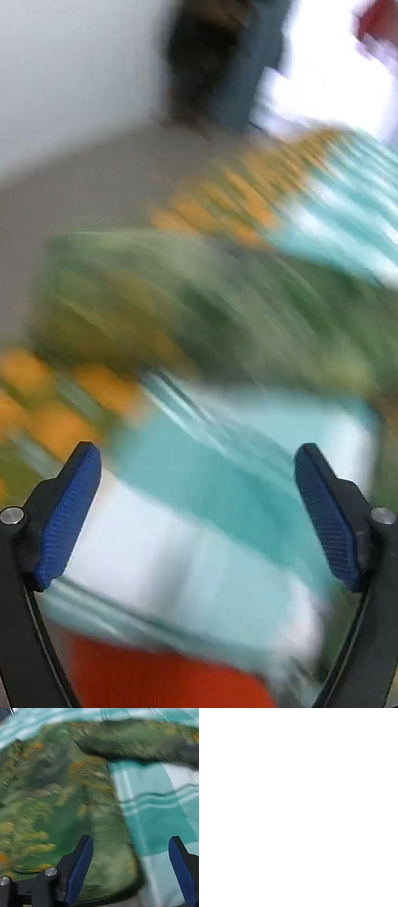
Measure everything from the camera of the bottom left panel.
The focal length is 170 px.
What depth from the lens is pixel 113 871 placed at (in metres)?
0.19

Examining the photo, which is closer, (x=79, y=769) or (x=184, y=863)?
(x=184, y=863)

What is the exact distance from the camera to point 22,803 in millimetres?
322

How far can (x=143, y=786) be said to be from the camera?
0.956 ft

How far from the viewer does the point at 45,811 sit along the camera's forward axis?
283 millimetres

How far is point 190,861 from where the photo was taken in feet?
0.27

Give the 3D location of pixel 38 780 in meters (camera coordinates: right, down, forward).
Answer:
(-0.140, -0.058, 0.364)

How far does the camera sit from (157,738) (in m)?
0.33

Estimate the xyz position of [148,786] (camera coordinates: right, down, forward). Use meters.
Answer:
(0.085, -0.037, 0.290)

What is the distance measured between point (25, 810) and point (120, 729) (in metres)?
0.29

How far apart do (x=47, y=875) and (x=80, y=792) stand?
21.7cm

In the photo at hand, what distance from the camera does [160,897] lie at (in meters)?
0.18

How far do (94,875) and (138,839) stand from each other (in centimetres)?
8.2

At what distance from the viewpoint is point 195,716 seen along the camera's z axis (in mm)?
427

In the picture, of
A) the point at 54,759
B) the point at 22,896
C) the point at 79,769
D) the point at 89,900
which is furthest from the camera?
the point at 54,759

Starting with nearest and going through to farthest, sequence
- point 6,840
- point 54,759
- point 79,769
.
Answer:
1. point 6,840
2. point 79,769
3. point 54,759

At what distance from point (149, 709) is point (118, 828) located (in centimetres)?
52.3

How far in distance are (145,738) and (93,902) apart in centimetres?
32.4

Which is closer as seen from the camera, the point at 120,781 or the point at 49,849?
the point at 49,849

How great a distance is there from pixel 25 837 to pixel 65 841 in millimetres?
78

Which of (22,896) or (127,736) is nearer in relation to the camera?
(22,896)

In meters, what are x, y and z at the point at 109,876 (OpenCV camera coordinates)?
(0.009, 0.079, 0.184)

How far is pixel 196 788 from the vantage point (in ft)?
0.85
